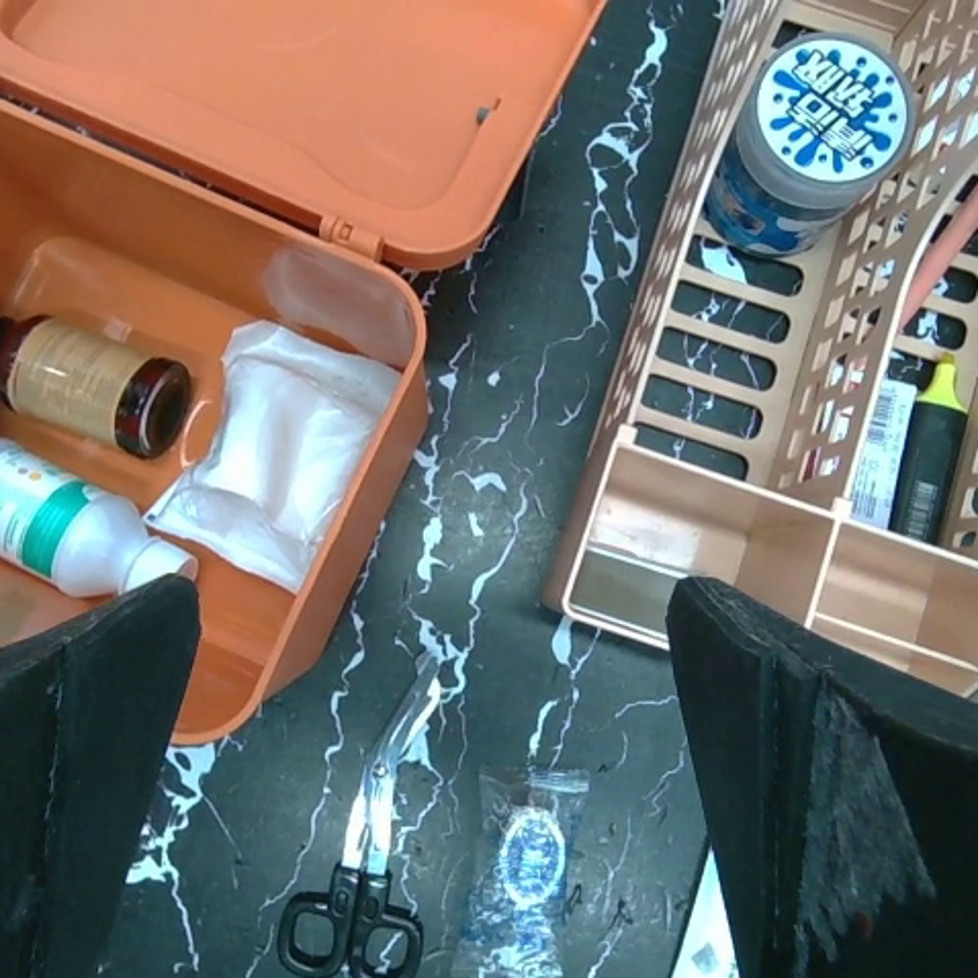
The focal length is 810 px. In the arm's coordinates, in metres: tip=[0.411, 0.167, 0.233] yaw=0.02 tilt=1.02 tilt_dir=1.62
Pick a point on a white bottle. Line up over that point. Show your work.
White bottle: pixel (80, 537)
Spot straight below the gripper: (463, 602)
Gap right in the picture ~ -0.151 m
Gap up in the picture ~ 0.024 m
Picture right, in the arm's axes = (cos(yaw), sin(yaw)) = (cos(0.02), sin(0.02)) = (1.000, 0.020)
Picture up, in the arm's axes = (-sin(yaw), cos(yaw)) = (-0.020, 1.000)
Move = gap right * picture right + gap up * picture up = -0.151 * (1.000, 0.020) + 0.024 * (-0.020, 1.000) = (-0.151, 0.021) m
Target = tip + move = (0.411, 0.167) + (-0.151, 0.021) = (0.260, 0.188) m
Distance to move = sqrt((-0.151)**2 + 0.021**2) = 0.152 m
Lined up before moving (within 0.02 m)? 0.152 >= 0.02, so no
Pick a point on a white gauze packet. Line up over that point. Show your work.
White gauze packet: pixel (258, 502)
Spot straight below the gripper: (463, 602)
Gap right in the picture ~ -0.084 m
Gap up in the picture ~ 0.040 m
Picture right, in the arm's axes = (cos(yaw), sin(yaw)) = (cos(0.02), sin(0.02)) = (1.000, 0.020)
Picture up, in the arm's axes = (-sin(yaw), cos(yaw)) = (-0.020, 1.000)
Move = gap right * picture right + gap up * picture up = -0.084 * (1.000, 0.020) + 0.040 * (-0.020, 1.000) = (-0.085, 0.038) m
Target = tip + move = (0.411, 0.167) + (-0.085, 0.038) = (0.326, 0.205) m
Distance to move = sqrt((-0.085)**2 + 0.038**2) = 0.093 m
Lined up before moving (within 0.02 m)? 0.093 >= 0.02, so no
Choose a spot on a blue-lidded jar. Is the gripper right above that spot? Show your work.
Blue-lidded jar: pixel (823, 131)
Spot straight below the gripper: (463, 602)
Gap right in the picture ~ 0.141 m
Gap up in the picture ~ 0.178 m
Picture right, in the arm's axes = (cos(yaw), sin(yaw)) = (cos(0.02), sin(0.02)) = (1.000, 0.020)
Picture up, in the arm's axes = (-sin(yaw), cos(yaw)) = (-0.020, 1.000)
Move = gap right * picture right + gap up * picture up = 0.141 * (1.000, 0.020) + 0.178 * (-0.020, 1.000) = (0.137, 0.181) m
Target = tip + move = (0.411, 0.167) + (0.137, 0.181) = (0.548, 0.348) m
Distance to move = sqrt(0.137**2 + 0.181**2) = 0.227 m
Lined up (within 0.02 m)? 0.227 >= 0.02, so no
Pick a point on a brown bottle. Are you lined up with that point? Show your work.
Brown bottle: pixel (68, 377)
Spot straight below the gripper: (463, 602)
Gap right in the picture ~ -0.159 m
Gap up in the picture ~ 0.088 m
Picture right, in the arm's axes = (cos(yaw), sin(yaw)) = (cos(0.02), sin(0.02)) = (1.000, 0.020)
Picture up, in the arm's axes = (-sin(yaw), cos(yaw)) = (-0.020, 1.000)
Move = gap right * picture right + gap up * picture up = -0.159 * (1.000, 0.020) + 0.088 * (-0.020, 1.000) = (-0.161, 0.085) m
Target = tip + move = (0.411, 0.167) + (-0.161, 0.085) = (0.250, 0.252) m
Distance to move = sqrt((-0.161)**2 + 0.085**2) = 0.182 m
Lined up (within 0.02 m)? 0.182 >= 0.02, so no
